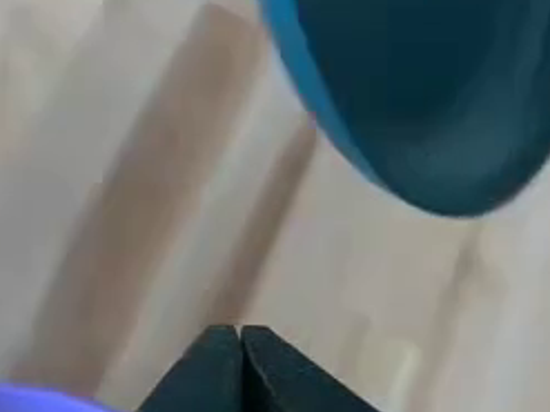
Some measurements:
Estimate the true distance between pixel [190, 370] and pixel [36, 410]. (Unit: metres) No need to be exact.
around 0.21 m

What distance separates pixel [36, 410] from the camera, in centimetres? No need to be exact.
around 27 cm

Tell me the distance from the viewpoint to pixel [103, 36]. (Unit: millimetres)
around 358 mm

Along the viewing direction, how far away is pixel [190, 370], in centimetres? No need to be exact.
around 9 cm

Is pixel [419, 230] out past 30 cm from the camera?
yes

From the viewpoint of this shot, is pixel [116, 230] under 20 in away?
yes

